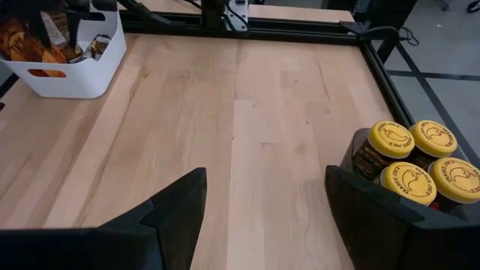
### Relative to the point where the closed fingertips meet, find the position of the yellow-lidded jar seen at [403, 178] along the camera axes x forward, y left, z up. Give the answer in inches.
(5.4, -6.1, -1.0)

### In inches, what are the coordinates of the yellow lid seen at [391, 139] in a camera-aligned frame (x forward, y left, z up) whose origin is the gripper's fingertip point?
(6.7, -6.4, 0.6)

